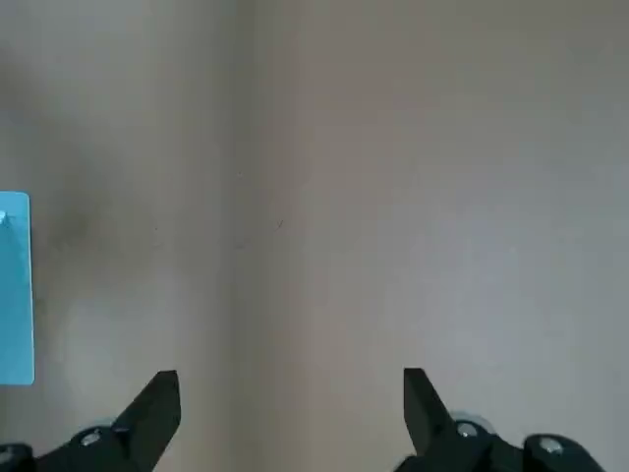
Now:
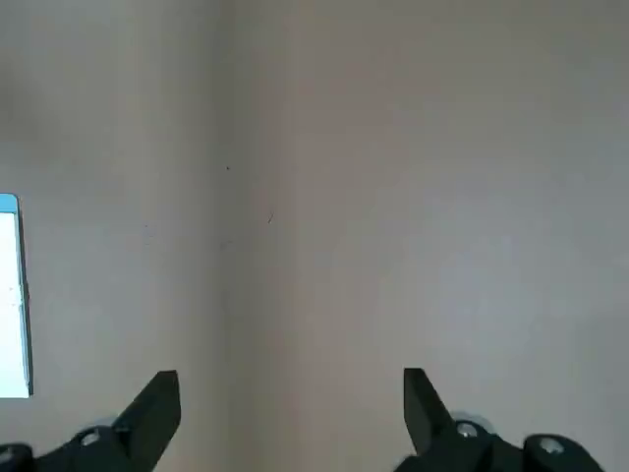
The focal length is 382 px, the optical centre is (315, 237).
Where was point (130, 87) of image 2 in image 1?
[144, 89]
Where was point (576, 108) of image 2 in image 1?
[583, 122]
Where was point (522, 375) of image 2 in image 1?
[524, 383]
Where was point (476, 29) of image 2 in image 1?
[486, 41]
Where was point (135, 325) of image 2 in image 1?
[141, 326]
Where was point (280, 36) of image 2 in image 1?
[294, 44]
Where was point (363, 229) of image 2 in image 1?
[370, 235]
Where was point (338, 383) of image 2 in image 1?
[342, 387]
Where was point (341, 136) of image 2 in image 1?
[351, 143]
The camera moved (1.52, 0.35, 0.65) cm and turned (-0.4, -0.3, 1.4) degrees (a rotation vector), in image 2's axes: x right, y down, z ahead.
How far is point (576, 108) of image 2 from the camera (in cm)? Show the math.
Match in image 1: (583, 122)
Lens distortion: small
Corrected for the turn = (583, 122) rotated by (0.4, 0.3, -1.4) degrees = (584, 112)
Shift in x = 584 - 576 = 8 px, too small to triangulate
Depth by eye ~ 56.7 cm
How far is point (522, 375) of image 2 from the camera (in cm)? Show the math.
Match in image 1: (524, 383)
Lens distortion: small
Corrected for the turn = (524, 383) rotated by (0.4, 0.3, -1.4) degrees = (530, 375)
Shift in x = 530 - 522 = 8 px, too small to triangulate
Depth by eye ~ 61.4 cm
